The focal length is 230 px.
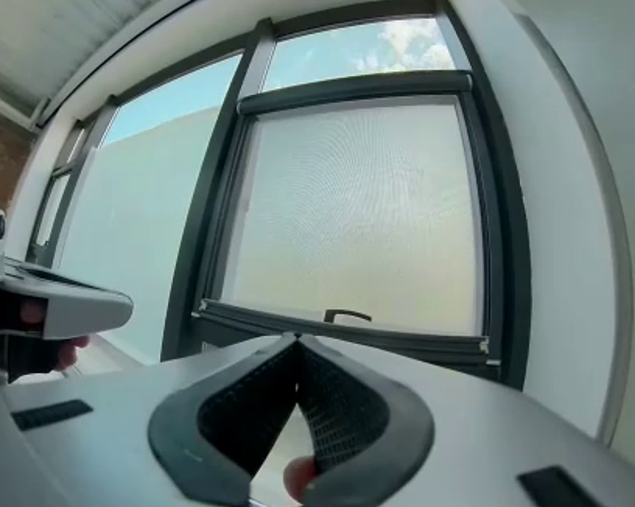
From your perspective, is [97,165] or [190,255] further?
[97,165]

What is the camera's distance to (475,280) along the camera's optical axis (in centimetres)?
56.5

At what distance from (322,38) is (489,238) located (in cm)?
119.0

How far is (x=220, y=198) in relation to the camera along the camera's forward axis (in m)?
0.734

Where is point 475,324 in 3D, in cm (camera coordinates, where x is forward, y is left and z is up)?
(53.8, -39.6, -18.6)

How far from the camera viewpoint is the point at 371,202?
0.683m

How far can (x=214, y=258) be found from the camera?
28.31 inches

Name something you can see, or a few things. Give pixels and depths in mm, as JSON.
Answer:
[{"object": "handle", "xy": [330, 314], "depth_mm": 624}]

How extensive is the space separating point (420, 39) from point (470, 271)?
1.002 m

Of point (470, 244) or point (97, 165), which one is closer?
point (470, 244)

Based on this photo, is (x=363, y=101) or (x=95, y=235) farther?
(x=95, y=235)

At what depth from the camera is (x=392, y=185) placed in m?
0.675

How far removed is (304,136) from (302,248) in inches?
16.56

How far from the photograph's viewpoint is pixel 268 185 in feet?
2.585

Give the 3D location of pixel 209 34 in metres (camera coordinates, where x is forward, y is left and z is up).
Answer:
(0.972, 0.645, 1.315)

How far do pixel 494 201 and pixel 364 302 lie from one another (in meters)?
0.423

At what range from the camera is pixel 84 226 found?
44.82 inches

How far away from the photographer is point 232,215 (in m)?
0.777
